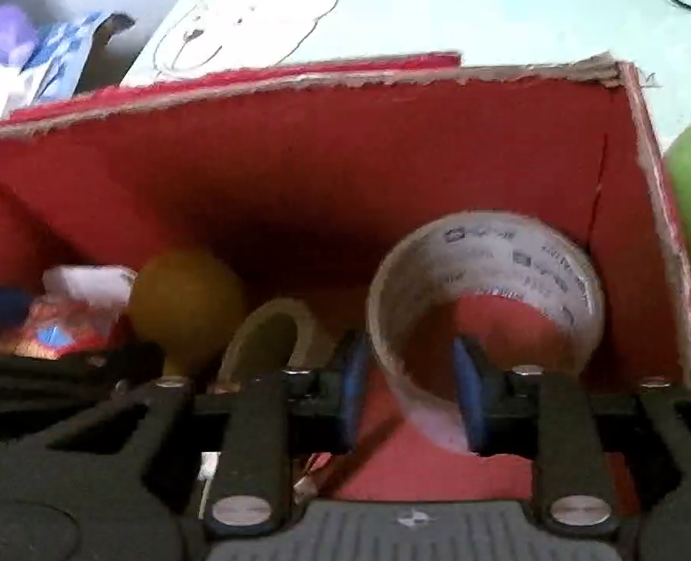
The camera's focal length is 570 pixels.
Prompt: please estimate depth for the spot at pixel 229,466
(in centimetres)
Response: Around 7.1 centimetres

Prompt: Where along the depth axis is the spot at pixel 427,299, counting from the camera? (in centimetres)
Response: Around 25.4 centimetres

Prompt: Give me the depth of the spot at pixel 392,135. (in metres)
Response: Around 0.191 metres

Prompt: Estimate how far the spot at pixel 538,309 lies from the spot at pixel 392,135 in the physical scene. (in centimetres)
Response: Around 11.3 centimetres

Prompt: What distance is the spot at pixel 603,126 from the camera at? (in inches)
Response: Around 6.7 inches

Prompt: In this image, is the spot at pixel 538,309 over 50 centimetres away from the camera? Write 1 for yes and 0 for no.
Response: 0

